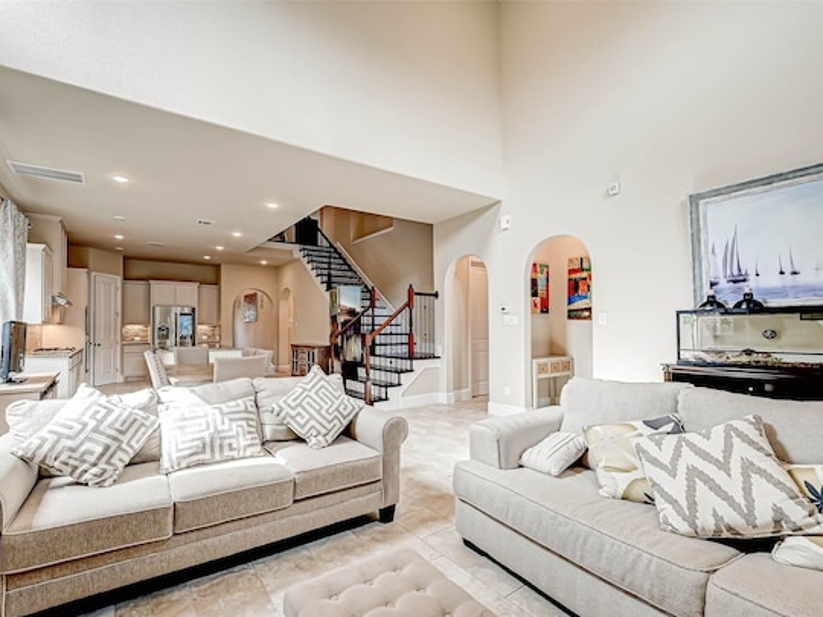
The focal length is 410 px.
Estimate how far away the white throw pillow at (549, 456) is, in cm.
218.0
